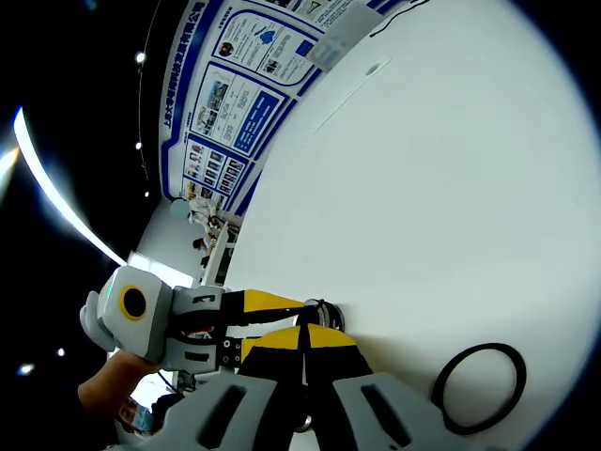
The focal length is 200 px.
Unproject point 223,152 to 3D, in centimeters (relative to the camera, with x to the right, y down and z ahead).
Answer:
(-120.6, -118.9, 260.6)

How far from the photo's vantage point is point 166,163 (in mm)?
2818

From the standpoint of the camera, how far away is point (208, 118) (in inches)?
81.91

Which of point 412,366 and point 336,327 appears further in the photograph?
point 336,327

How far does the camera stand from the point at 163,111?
6.197 ft

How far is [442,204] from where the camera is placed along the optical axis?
97 millimetres

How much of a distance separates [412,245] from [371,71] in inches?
14.19

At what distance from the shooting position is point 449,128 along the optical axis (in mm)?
103

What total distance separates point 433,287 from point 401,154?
0.369 ft

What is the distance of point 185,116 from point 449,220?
118.84 inches

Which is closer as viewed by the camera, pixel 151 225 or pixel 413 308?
pixel 413 308

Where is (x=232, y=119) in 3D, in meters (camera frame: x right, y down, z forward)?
(-0.915, -1.439, 2.118)

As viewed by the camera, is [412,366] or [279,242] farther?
[279,242]

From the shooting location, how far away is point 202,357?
11.7cm

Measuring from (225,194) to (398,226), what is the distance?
371.5 cm

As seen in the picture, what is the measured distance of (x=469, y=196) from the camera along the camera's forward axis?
0.08 meters

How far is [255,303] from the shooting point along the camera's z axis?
0.14m

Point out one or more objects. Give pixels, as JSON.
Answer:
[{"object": "loose rubber ring", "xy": [479, 385]}]
